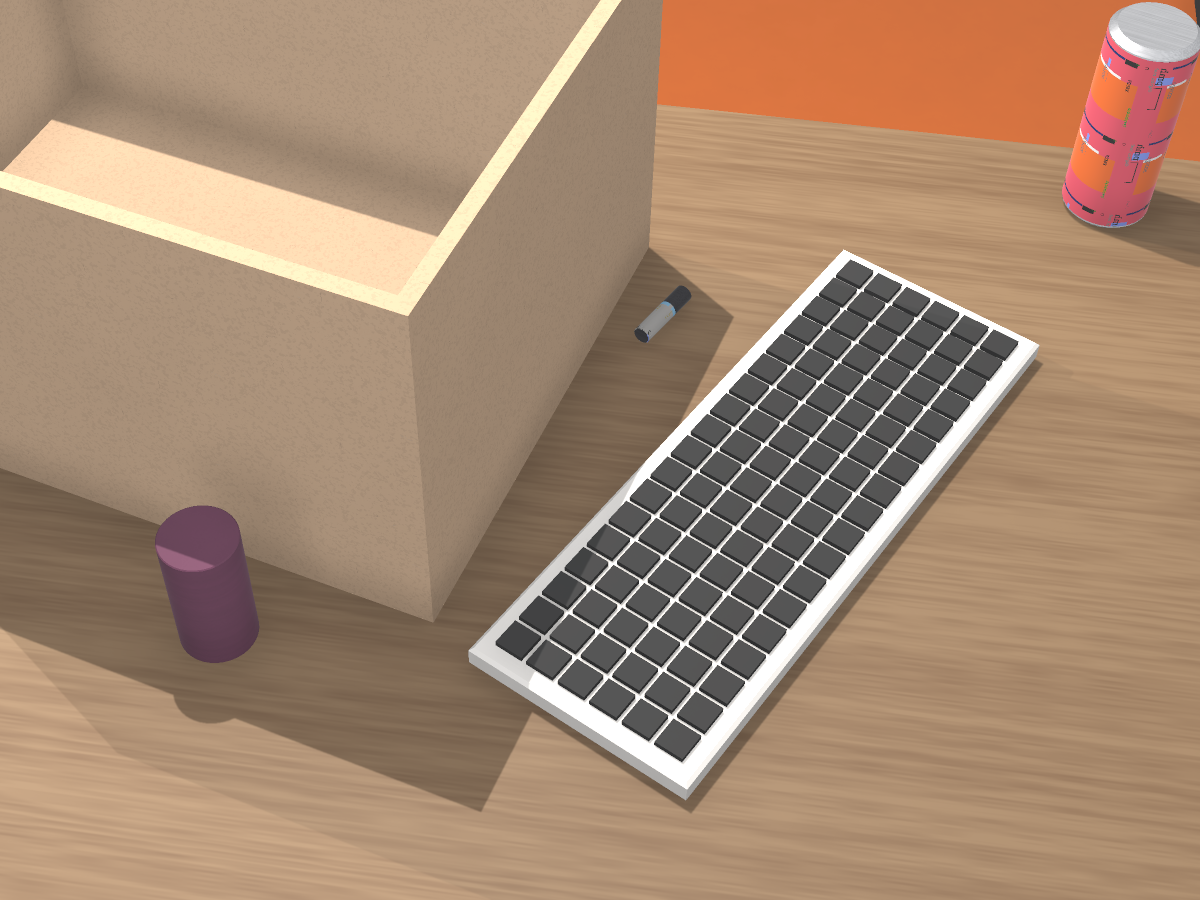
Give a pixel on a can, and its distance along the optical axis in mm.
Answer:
(1131,113), 1059 mm

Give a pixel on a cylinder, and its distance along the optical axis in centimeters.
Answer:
(208, 583), 86.0 centimeters

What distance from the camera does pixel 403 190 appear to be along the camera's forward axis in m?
1.13

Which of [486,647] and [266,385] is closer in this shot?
[266,385]

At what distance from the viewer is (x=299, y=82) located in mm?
1112

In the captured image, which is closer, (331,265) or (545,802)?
(545,802)

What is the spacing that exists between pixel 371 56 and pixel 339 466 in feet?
1.05

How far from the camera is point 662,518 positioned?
95.6cm

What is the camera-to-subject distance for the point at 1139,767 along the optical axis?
0.88 metres

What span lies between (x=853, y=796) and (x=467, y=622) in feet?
0.69

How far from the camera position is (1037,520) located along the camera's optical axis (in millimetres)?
979

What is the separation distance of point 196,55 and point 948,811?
64.1 centimetres

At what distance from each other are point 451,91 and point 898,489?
34.9 centimetres

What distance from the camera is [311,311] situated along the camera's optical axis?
784 millimetres

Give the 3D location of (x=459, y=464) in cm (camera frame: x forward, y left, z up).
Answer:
(88.9, 6.8, -0.7)

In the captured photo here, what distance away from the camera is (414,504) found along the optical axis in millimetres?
859

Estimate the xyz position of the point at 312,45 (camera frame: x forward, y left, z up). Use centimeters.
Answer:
(108.5, 17.0, 23.9)

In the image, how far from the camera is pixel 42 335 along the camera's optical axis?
2.882ft

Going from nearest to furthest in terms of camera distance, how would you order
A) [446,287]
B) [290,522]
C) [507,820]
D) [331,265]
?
[446,287] → [507,820] → [290,522] → [331,265]
